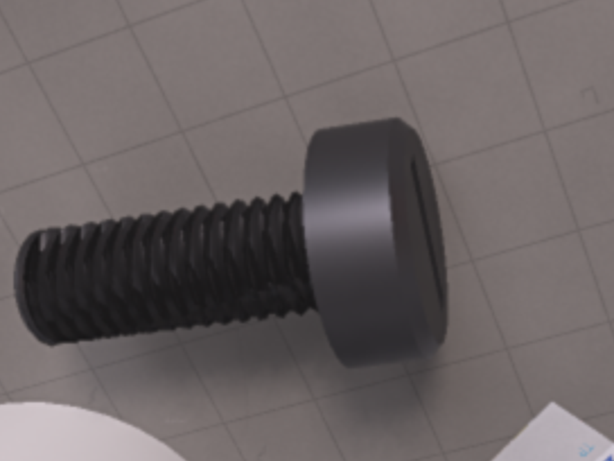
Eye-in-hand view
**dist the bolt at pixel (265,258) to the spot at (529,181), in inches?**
about 1.9 inches

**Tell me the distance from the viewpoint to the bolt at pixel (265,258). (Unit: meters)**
about 0.153 meters

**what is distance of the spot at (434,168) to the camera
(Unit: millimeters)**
about 170 millimeters

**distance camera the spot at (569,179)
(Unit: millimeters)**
about 166 millimeters

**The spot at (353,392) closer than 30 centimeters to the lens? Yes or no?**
yes

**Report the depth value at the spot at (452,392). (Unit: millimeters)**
about 190 millimeters

